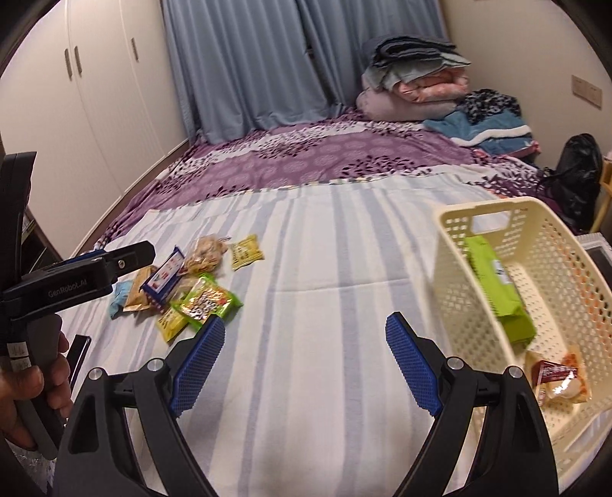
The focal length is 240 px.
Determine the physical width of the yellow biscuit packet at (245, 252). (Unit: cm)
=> 4.7 cm
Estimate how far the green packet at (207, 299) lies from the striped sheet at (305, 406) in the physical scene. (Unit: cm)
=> 18.2 cm
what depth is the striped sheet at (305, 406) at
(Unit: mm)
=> 196 mm
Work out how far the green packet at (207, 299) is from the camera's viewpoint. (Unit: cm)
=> 28.7 cm
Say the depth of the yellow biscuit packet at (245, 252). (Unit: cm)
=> 37.4 cm
